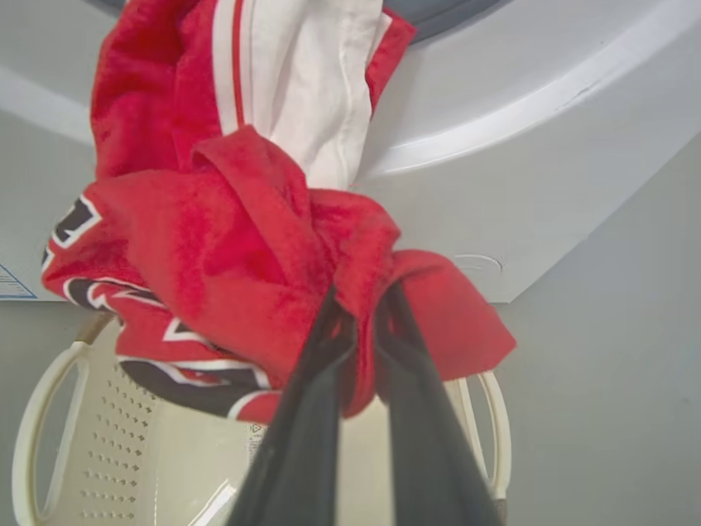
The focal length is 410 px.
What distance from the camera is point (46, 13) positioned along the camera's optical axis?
8.41 inches

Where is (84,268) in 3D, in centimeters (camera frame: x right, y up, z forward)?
(-10.2, -0.2, 16.1)

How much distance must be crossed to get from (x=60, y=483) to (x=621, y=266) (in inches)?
28.68

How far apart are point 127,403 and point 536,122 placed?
0.40m

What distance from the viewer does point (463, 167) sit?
298 millimetres

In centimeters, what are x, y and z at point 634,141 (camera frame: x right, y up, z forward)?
(21.0, 9.1, 28.6)

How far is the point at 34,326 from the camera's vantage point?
0.45 metres

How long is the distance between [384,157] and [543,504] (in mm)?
402

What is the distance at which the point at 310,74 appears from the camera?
8.07 inches

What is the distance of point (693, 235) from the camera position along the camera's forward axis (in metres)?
0.68

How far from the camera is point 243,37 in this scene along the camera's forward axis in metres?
0.19

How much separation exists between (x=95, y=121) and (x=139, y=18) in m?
0.05

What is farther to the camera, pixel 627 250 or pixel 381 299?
pixel 627 250

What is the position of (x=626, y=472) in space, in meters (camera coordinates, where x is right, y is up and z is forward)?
(0.321, -0.245, 0.448)

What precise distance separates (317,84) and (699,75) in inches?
9.59

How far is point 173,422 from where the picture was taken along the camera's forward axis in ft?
1.37

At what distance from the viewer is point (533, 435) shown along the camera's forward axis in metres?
0.46

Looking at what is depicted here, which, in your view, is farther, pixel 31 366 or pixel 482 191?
pixel 31 366

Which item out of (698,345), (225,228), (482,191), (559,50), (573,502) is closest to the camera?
(225,228)

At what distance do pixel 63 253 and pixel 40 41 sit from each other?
0.15 meters

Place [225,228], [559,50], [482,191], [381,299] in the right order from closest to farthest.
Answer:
[381,299], [225,228], [559,50], [482,191]

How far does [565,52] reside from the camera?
0.797ft

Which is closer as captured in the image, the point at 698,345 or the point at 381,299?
the point at 381,299
